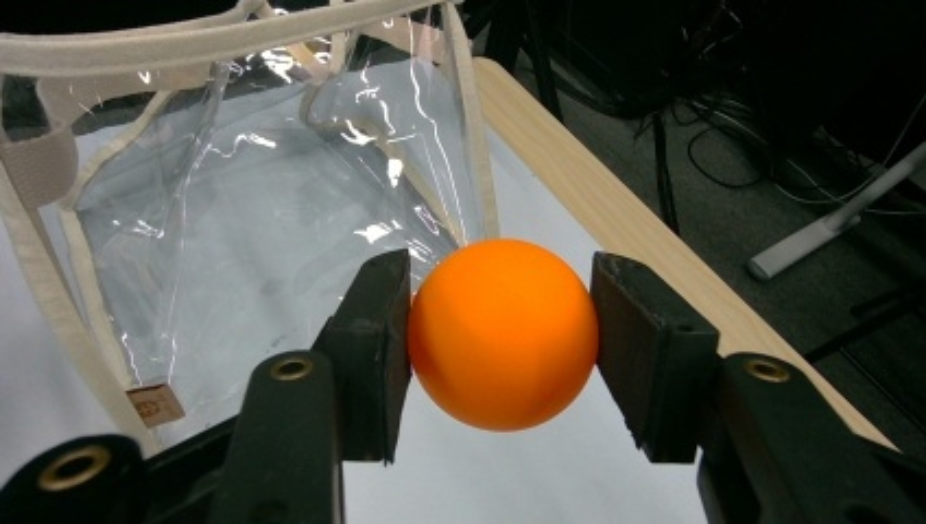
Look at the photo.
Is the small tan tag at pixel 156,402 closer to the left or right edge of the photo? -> left
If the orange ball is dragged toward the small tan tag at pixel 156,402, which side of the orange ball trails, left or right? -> right
